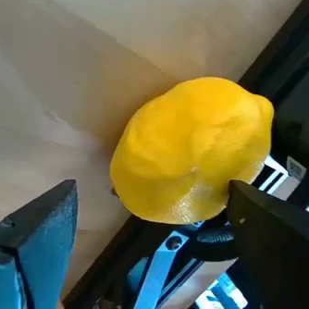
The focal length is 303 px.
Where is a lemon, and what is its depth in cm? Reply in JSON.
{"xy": [195, 149], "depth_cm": 10.0}
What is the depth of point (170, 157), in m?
0.102
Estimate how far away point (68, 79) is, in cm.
10.8
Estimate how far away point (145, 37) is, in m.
0.110
